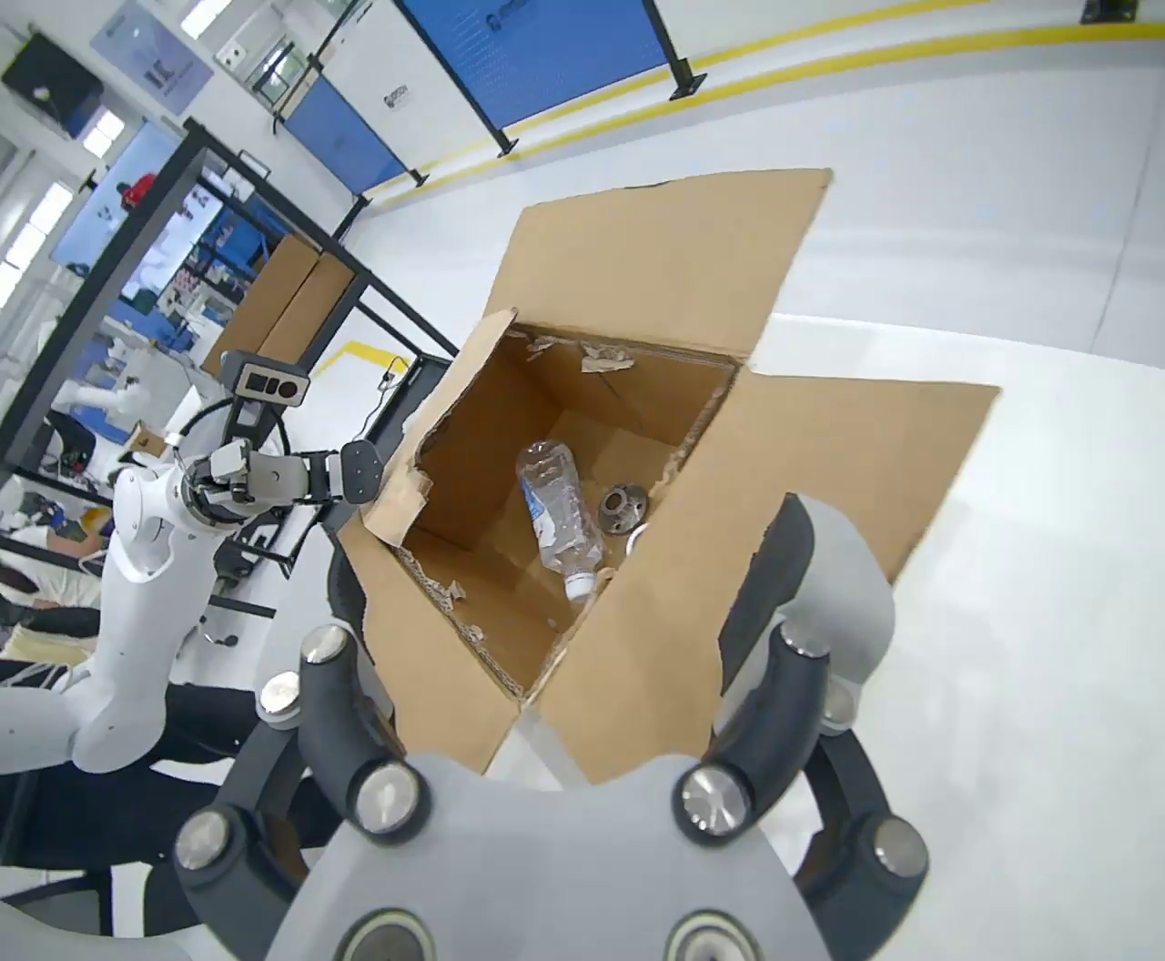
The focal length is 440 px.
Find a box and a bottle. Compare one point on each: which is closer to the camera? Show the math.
Box: pixel (629, 308), depth ≈ 31.3 cm
Bottle: pixel (568, 535), depth ≈ 43.5 cm
Depths: 31.3 < 43.5
Closer: box
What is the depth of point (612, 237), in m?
0.34
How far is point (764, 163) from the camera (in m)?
1.45
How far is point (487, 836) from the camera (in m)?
0.06
